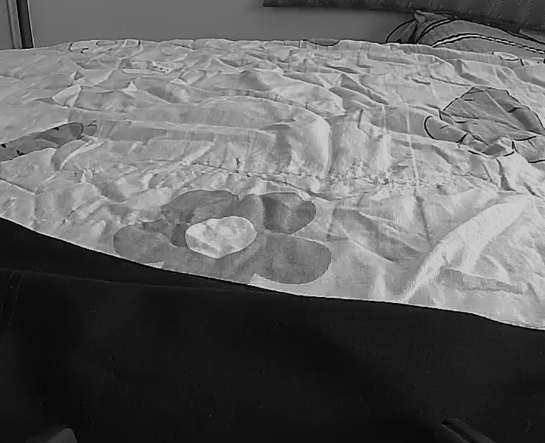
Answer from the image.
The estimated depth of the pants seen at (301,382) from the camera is 143 mm.
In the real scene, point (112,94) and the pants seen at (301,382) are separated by 396 mm, point to point.
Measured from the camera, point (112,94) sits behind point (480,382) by 333 mm.
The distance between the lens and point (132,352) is 149 mm.
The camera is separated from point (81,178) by 320 mm.
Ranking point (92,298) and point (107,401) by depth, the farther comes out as point (92,298).
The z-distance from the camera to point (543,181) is 314 mm.
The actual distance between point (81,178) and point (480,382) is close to 258 mm.
